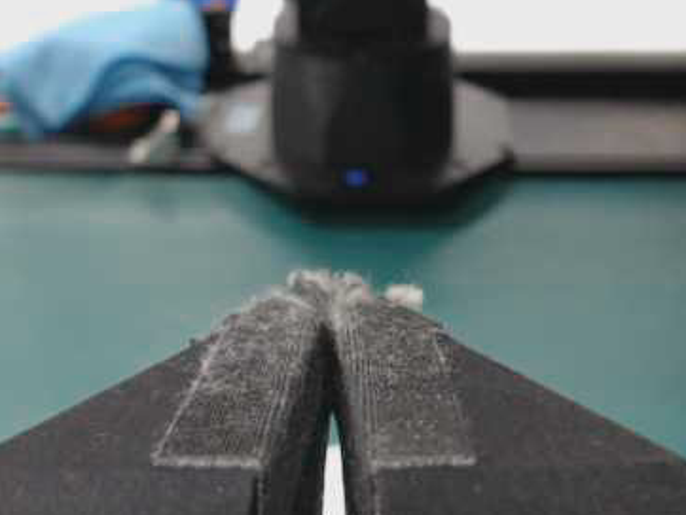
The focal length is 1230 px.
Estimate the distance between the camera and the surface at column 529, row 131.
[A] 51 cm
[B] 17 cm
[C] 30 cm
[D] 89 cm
[D] 89 cm
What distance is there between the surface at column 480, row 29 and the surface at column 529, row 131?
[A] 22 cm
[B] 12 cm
[A] 22 cm
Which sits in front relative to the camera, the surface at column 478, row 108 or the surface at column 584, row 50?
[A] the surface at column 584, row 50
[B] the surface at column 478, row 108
[B] the surface at column 478, row 108
